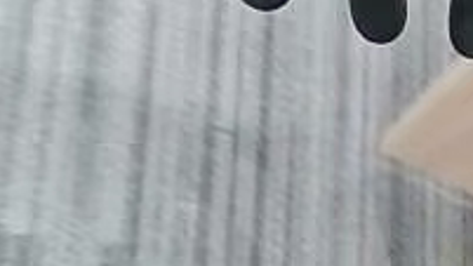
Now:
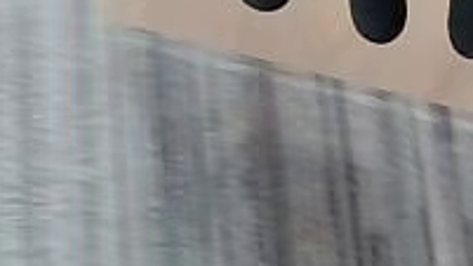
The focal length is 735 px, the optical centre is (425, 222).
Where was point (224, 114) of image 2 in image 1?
[445, 244]
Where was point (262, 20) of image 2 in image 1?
out of view
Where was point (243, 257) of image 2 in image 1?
out of view
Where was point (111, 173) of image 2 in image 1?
out of view
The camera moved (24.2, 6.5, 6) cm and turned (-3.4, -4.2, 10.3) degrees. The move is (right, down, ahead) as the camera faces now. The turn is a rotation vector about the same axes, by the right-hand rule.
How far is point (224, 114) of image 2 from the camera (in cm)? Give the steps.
In image 1: (445, 244)
Lens distortion: small
Without the rotation = (445, 244) rotated by (3.4, 4.2, -10.3) degrees = (499, 192)
Parallax in x = 499 - 224 = 275 px
Pixels from centre = 499 - 425 = 74 px
Depth = (focal length × move right - pixels from centre × move ahead) / parallax = (735 × 24.2 - 74 × 6) / 275 = (17787 - 444) / 275 = 17343 / 275 = 63.1 cm
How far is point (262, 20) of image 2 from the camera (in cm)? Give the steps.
In image 1: out of view, so can't triangulate
Depth ≈ 56.3 cm
